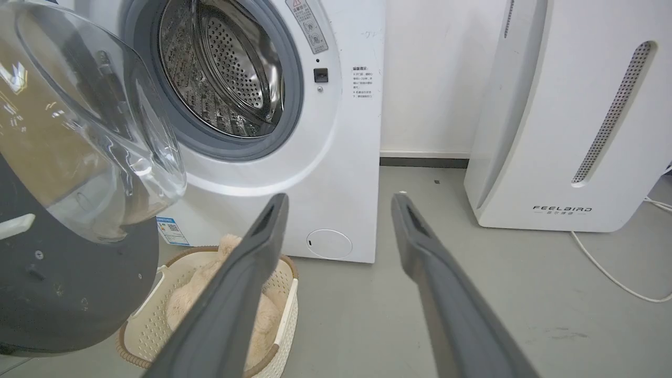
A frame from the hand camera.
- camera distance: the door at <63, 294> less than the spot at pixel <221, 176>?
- Yes.
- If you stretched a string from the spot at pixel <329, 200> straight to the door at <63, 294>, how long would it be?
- Close to 41.7 centimeters.
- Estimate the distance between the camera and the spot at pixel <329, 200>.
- The spot at pixel <329, 200> sits about 54.9 centimeters away.
